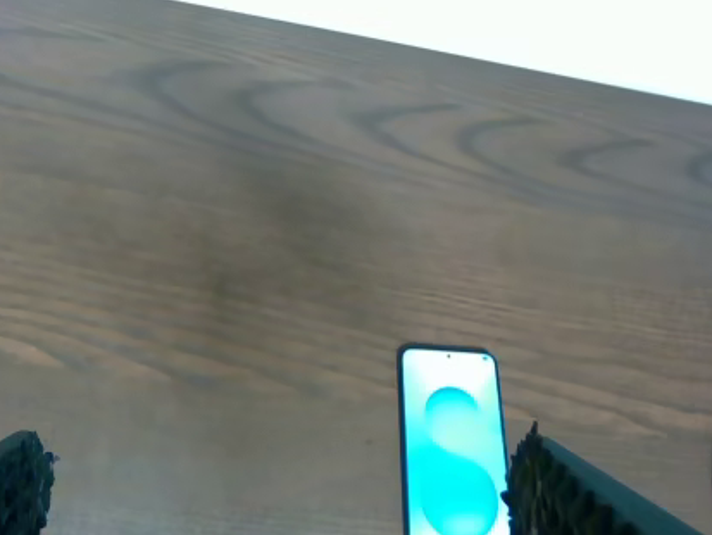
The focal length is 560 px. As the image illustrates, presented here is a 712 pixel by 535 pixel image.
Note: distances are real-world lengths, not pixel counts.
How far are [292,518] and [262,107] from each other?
12.88 inches

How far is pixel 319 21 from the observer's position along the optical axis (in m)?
0.530

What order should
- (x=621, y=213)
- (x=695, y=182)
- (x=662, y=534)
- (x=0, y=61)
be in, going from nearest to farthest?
(x=662, y=534), (x=0, y=61), (x=621, y=213), (x=695, y=182)

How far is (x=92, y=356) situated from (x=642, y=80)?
0.586 meters

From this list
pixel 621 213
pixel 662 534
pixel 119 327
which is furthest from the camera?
pixel 621 213

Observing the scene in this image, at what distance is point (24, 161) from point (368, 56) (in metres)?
0.320

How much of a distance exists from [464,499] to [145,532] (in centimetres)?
20.9

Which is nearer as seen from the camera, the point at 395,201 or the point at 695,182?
the point at 395,201

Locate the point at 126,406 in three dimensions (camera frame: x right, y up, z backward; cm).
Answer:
(-15.2, -9.2, -35.4)

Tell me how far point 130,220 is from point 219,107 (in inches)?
5.13

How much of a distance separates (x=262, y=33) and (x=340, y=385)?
0.331 metres

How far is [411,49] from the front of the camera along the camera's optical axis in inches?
21.88

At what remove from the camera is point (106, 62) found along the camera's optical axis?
456mm

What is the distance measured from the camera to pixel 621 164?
56.7cm

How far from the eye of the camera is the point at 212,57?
0.488 metres

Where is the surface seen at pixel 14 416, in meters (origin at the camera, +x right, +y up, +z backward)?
(-0.218, -0.096, -0.332)

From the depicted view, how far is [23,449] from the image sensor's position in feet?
0.267

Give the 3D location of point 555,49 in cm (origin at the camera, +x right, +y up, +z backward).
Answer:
(19.1, 21.1, -56.7)

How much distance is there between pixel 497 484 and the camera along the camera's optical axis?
1.308 feet

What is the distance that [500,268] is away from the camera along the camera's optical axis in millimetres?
481

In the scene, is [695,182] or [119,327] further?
[695,182]

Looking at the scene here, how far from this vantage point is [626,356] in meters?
0.480
